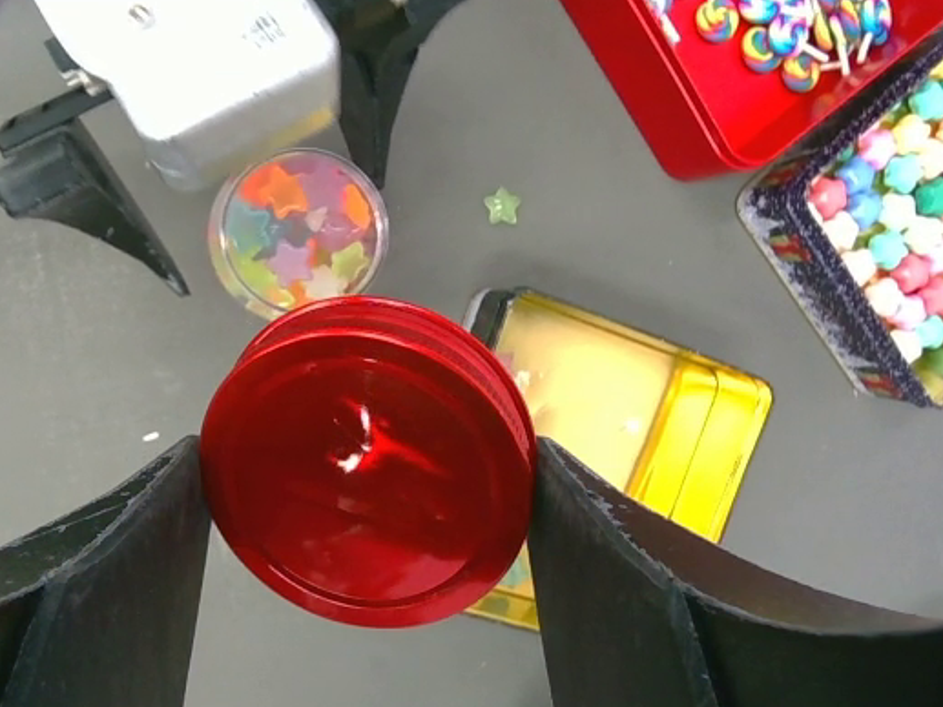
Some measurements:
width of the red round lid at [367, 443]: 6.1 cm
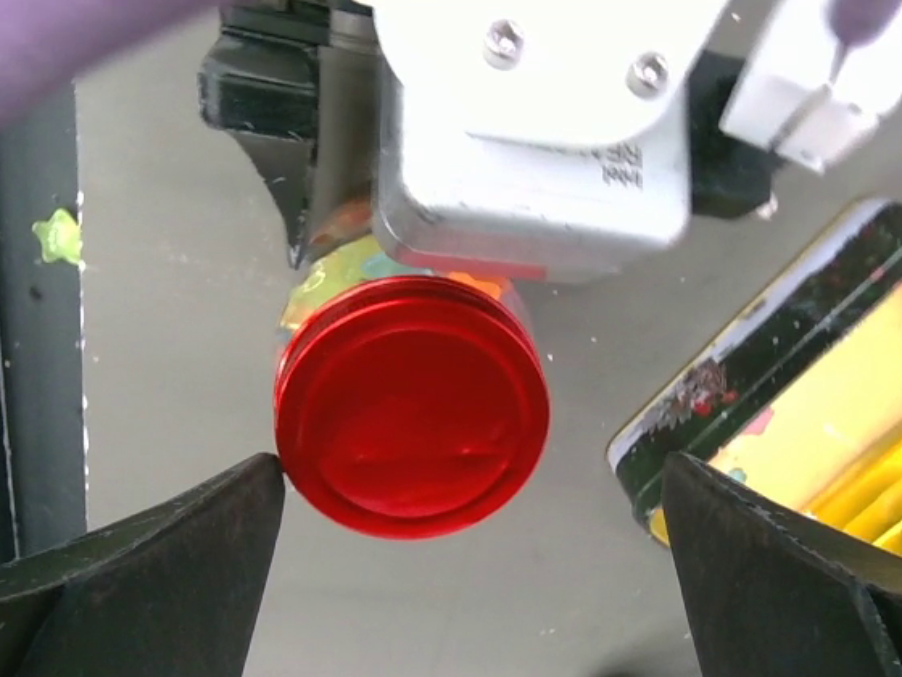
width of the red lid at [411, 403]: 6.1 cm
